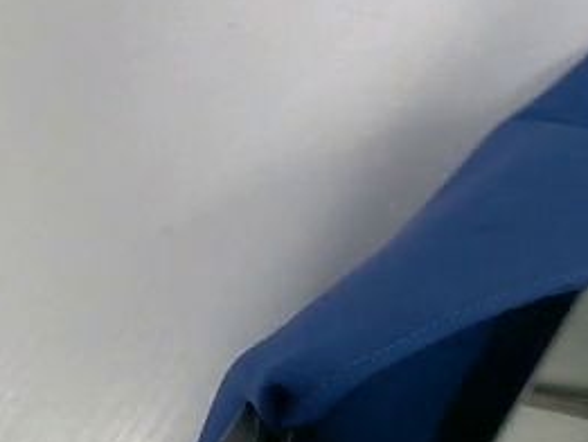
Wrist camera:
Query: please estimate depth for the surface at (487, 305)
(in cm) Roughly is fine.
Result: 14
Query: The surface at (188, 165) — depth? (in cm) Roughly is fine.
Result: 25
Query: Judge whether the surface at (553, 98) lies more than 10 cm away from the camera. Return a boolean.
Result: true
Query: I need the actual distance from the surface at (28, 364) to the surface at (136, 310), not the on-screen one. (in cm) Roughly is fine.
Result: 3
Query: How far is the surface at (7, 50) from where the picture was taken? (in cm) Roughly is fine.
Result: 26
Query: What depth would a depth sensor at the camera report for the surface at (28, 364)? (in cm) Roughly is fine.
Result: 24
